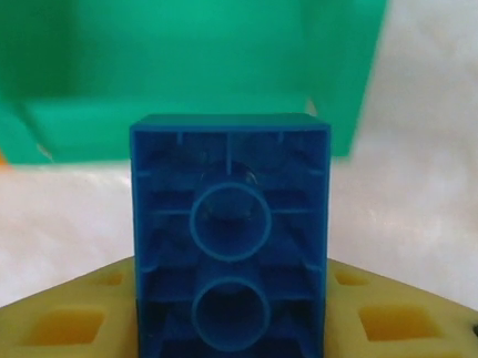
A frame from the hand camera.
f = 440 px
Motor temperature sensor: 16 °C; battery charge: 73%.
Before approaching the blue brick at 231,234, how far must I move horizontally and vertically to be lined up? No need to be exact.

0 inches right; 1 inch up

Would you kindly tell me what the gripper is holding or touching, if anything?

The gripper appears to be holding a blue plastic toy brick between its yellow fingers.

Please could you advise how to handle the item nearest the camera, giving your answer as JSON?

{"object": "blue plastic toy brick", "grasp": "opposite side walls", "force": "gentle but firm", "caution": "keep it level and lower it before releasing"}

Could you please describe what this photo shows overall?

A blue plastic toy brick is close to the camera, with its hollow underside and two round tubes showing, between two yellow gripper fingers. Behind it, out of focus, is a green bin-like object on a pale surface. A little orange also shows at the left edge.

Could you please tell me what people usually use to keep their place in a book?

A bookmark.

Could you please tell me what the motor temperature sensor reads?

The motor temperature sensor reads 16 °C.

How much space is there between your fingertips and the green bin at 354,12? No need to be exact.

3 inches

